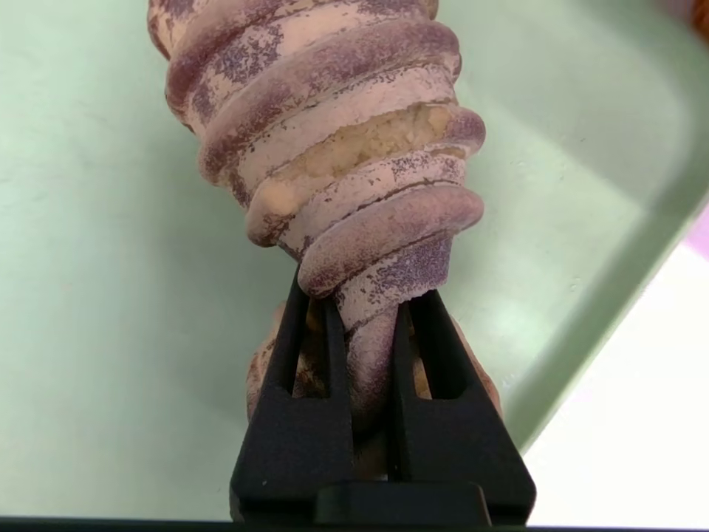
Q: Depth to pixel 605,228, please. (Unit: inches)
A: Maybe 6.6 in.
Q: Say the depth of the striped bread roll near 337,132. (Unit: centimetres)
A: Looks like 8.7 cm.
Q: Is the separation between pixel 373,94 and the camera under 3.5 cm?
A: No
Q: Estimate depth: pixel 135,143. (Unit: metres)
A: Close to 0.144 m.
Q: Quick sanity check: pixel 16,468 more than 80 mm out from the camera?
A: Yes
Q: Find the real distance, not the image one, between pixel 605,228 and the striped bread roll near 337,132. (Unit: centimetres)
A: About 11.8 cm apart.
